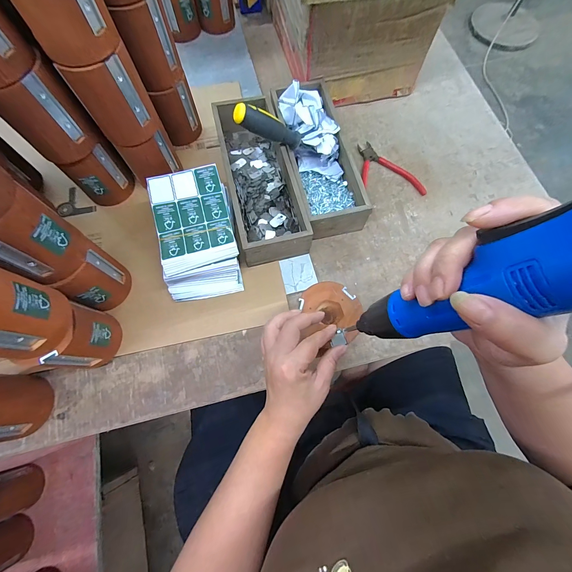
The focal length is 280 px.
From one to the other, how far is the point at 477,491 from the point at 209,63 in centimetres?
81.1

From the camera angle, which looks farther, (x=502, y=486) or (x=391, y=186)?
(x=391, y=186)

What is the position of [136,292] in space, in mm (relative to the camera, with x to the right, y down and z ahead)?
(-224, 9, 417)

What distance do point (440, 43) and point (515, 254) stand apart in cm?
71.8

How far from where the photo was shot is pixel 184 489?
16.08 inches

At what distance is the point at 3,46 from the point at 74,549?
755 millimetres

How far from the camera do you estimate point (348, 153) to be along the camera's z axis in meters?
0.445

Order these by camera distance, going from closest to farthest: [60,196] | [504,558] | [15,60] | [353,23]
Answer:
[504,558] → [15,60] → [353,23] → [60,196]

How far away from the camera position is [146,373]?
1.296 feet

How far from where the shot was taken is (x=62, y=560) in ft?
1.628

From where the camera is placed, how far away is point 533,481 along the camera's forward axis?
194 mm

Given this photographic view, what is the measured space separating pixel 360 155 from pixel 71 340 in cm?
52.5

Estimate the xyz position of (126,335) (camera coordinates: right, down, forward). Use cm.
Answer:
(-23.1, 7.2, 40.3)

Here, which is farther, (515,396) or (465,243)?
(515,396)

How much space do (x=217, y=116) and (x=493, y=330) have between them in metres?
0.499

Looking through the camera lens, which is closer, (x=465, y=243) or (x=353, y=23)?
(x=465, y=243)

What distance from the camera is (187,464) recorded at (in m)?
0.426

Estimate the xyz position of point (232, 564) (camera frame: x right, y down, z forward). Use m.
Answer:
(-0.045, 0.236, 0.236)

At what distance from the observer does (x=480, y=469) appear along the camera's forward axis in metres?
0.207

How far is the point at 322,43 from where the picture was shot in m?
0.451

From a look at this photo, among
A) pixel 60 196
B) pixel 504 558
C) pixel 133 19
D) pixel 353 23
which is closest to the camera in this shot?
pixel 504 558

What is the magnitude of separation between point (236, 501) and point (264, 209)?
1.211 ft

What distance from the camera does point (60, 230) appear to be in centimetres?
29.9
